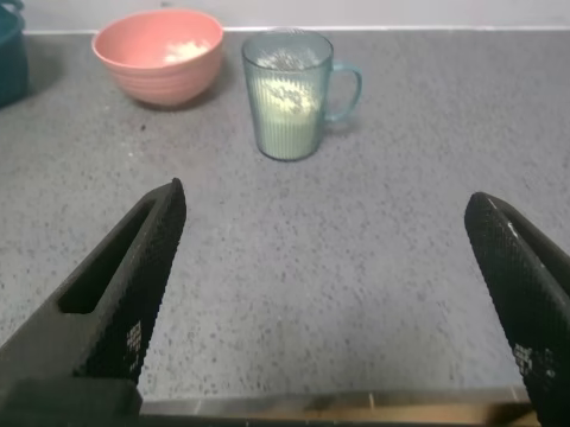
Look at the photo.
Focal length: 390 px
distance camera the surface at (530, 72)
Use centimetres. It's about 53.5 cm away.
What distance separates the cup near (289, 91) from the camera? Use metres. The cup near (289, 91) sits about 0.349 m away.
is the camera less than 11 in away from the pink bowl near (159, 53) no
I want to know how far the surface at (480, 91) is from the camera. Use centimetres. I'd estimate 50.0 cm.
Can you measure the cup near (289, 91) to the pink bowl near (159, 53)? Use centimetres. I'd say 25.7 cm.
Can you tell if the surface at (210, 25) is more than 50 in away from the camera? no
